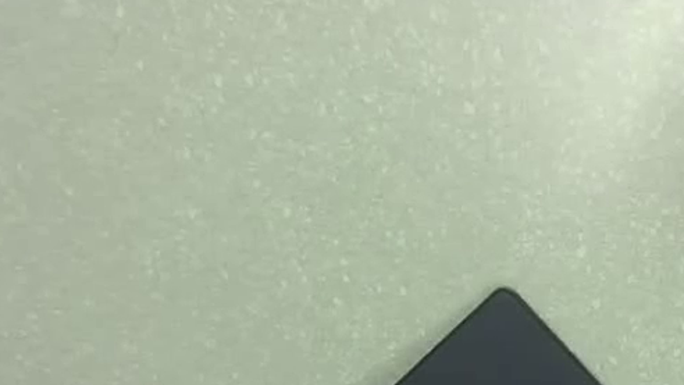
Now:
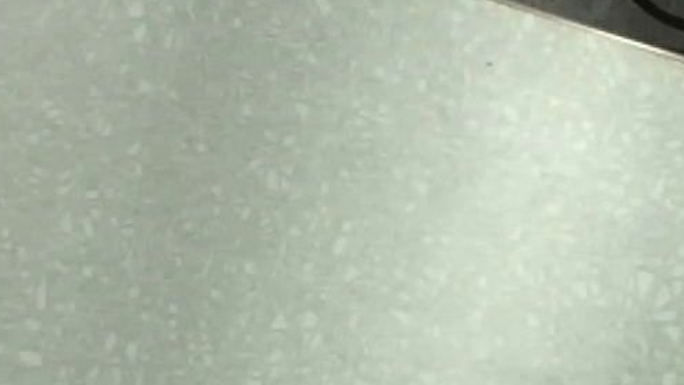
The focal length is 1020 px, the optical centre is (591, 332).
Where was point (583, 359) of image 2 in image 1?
out of view
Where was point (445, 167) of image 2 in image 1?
out of view
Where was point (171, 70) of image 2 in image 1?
out of view
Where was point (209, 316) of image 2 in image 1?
out of view
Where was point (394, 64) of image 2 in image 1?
out of view
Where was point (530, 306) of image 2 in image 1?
out of view
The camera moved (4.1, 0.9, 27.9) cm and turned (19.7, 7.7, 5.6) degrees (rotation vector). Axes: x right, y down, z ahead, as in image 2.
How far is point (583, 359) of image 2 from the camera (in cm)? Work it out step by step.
In image 1: out of view, so can't triangulate
Estimated depth ≈ 29.2 cm
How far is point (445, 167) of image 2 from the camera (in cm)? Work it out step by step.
In image 1: out of view, so can't triangulate
Estimated depth ≈ 29.7 cm
